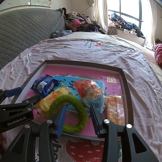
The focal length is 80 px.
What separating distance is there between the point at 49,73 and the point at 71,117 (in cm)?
18.4

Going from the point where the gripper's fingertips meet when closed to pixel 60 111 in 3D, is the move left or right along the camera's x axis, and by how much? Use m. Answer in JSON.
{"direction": "left", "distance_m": 0.023}

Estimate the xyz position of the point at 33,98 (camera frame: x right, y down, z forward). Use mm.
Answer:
(-101, 35, 136)

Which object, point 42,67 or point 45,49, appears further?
point 45,49

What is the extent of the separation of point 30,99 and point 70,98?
0.273 feet

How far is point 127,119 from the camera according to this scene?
0.13 m

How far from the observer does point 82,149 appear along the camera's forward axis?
103 mm

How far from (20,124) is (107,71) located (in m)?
0.28

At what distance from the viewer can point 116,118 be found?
0.12 meters

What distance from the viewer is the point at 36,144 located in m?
0.10

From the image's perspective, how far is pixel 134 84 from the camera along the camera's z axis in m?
0.23

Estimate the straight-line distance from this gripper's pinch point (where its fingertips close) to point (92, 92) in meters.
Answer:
0.04

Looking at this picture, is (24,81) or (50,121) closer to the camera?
(50,121)

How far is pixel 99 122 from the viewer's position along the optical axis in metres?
0.07

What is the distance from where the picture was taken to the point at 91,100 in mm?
144

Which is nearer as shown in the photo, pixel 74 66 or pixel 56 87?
pixel 56 87

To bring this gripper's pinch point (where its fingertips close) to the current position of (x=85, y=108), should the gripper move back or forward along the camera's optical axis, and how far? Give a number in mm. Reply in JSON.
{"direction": "forward", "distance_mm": 24}

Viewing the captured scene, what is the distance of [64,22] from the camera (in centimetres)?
123.3

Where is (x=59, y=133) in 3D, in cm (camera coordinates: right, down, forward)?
(-2.2, 5.3, 6.3)

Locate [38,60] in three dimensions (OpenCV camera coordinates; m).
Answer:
(-0.223, -0.115, 0.352)

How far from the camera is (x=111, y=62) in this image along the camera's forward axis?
0.31m

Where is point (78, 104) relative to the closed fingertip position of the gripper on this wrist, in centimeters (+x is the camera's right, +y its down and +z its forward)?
(-0.2, -0.2, 1.7)

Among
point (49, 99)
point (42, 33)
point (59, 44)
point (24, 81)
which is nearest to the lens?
point (49, 99)

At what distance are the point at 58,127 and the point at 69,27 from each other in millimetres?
1664

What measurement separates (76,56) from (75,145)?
1.129 ft

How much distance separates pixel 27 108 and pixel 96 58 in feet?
1.04

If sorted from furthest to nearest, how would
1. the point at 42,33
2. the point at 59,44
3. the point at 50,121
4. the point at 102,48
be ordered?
the point at 42,33, the point at 59,44, the point at 102,48, the point at 50,121
